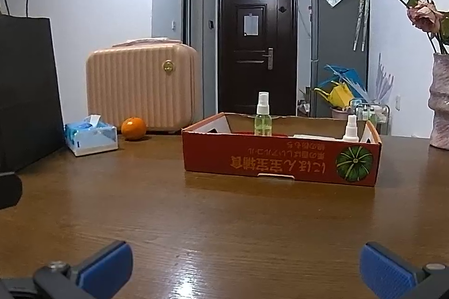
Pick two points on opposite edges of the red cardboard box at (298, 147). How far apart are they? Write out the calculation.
Actual size ≈ 31.7 cm
Edge pixels: (182, 138), (380, 154)
Apparent size = √((380 - 182)² + (154 - 138)²) = 199 px
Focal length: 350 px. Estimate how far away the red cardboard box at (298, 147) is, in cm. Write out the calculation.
Distance = focal length × actual size / apparent size = 350 × 31.7 / 199 = 55.8 cm
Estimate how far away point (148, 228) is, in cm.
38.5
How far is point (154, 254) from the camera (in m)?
0.333
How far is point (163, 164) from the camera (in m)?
0.626
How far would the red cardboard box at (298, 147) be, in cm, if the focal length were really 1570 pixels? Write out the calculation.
Distance = focal length × actual size / apparent size = 1570 × 31.7 / 199 = 250.1 cm
